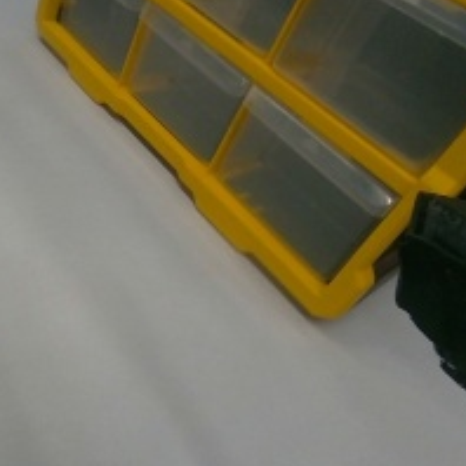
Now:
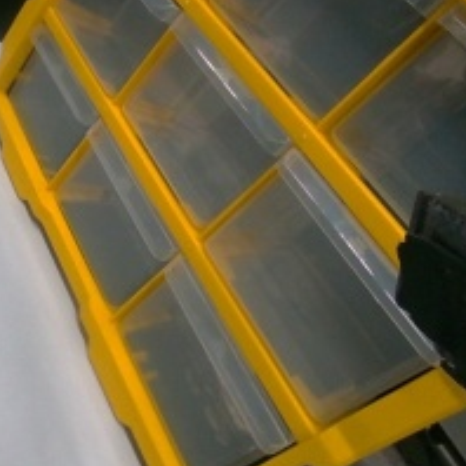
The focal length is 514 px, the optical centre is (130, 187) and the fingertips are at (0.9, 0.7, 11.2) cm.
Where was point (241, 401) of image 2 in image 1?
[344, 182]
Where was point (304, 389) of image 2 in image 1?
[400, 154]
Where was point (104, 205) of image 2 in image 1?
[173, 91]
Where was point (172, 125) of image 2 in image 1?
out of view
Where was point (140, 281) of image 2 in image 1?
[225, 125]
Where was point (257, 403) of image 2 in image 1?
[359, 179]
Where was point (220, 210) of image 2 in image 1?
[278, 30]
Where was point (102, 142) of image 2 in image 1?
[155, 19]
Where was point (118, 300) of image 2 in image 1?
[210, 152]
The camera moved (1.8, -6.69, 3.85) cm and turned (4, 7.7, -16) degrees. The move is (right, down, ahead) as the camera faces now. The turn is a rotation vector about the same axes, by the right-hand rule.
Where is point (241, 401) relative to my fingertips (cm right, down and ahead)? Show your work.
Match in image 1: (344, 182)
Lens distortion: small
Corrected for the turn = (344, 182) rotated by (-4, -7.7, 16) degrees = (257, 265)
Disparity in y = 265 − 401 = -136 px
Pixels from centre = 265 − 187 = 78 px
Depth = (focal length × move down − pixels from centre × move ahead) / disparity = (514 × (-6.69) − 78 × 3.85) / (-136) = (-3438.66 − 300.3) / (-136) = -3738.96 / (-136) = 27.5 cm
Right of the camera = (x − centre x) × depth / focal length = (241 − 130) × 27.5 / 514 = 5.9 cm
Down from the camera = (y − centre y) × depth / focal length = (401 − 187) × 27.5 / 514 = 11.4 cm
Offset = (right, down, depth) − fingertips = (5.9, 11.4, 27.5) − (0.9, 0.7, 11.2) = (5.0, 10.7, 16.3) cm
Between the fingers? no
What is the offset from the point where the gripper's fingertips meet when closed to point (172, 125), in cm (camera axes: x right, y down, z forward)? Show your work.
Match in image 1: out of view, so can't triangulate
Estimated depth ≈ 33.5 cm
Right of the camera = (x − centre x) × depth / focal length = (172 − 130) × 33.5 / 514 = 2.7 cm
Down from the camera = (y − centre y) × depth / focal length = (125 − 187) × 33.5 / 514 = -4.0 cm
Offset = (right, down, depth) − fingertips = (2.7, -4.0, 33.5) − (0.9, 0.7, 11.2) = (1.8, -4.7, 22.3) cm
Between the fingers? no
